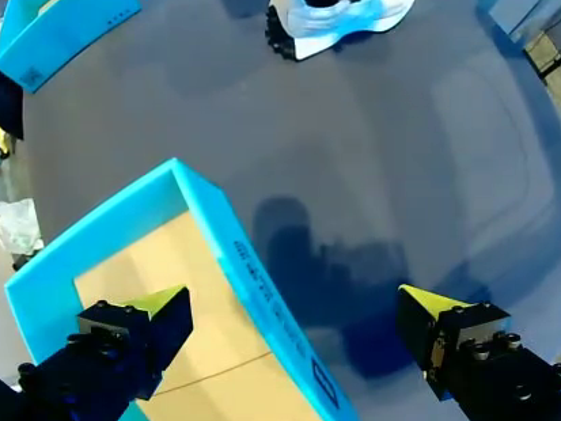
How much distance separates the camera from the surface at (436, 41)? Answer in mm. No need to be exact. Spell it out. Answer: Three hundred seventy-seven millimetres
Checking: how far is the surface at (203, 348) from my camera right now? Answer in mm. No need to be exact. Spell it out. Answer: Three hundred forty-two millimetres
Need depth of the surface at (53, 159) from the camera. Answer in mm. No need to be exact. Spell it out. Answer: Three hundred eighty-eight millimetres
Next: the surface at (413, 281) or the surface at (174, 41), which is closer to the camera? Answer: The surface at (413, 281)
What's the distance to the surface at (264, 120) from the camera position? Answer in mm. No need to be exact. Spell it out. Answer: Three hundred seventy-four millimetres
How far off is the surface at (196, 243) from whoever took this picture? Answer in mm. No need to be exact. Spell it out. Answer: Three hundred fifty-six millimetres
